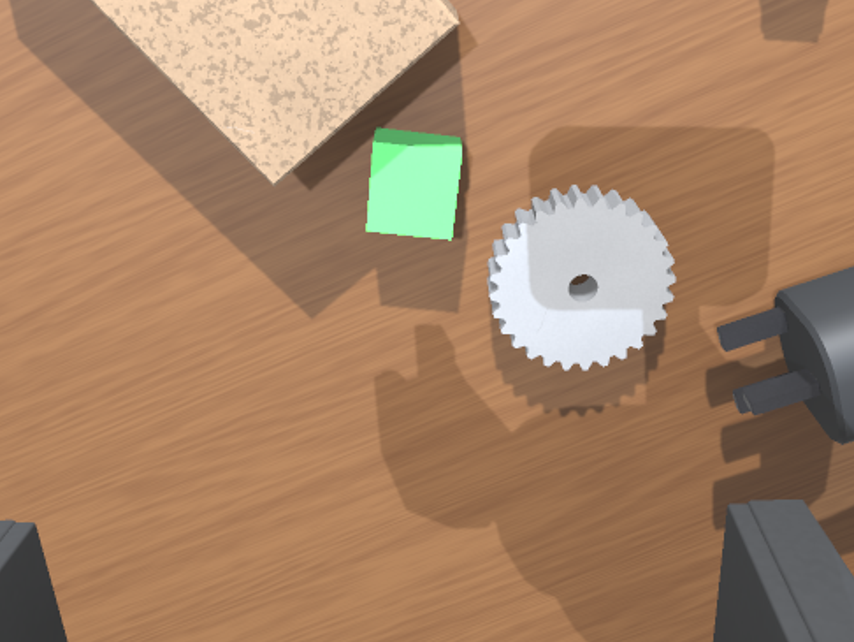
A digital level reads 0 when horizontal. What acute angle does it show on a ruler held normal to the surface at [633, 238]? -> 90 deg
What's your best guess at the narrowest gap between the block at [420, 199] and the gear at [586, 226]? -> 0.5 in
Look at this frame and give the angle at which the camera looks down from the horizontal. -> 64 deg
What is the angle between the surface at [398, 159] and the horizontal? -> 0 deg
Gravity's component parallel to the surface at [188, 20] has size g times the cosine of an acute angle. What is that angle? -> 90 deg
